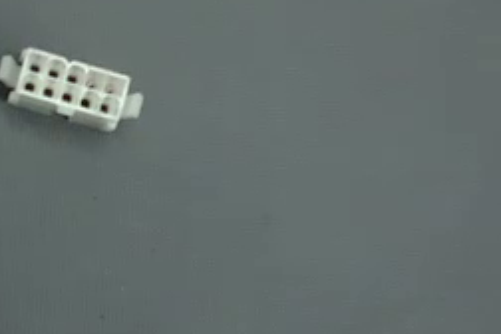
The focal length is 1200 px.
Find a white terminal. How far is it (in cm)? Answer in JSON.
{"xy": [50, 82], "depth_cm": 26.4}
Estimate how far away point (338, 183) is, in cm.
28.0
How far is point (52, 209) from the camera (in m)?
0.273
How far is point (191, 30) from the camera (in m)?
0.279
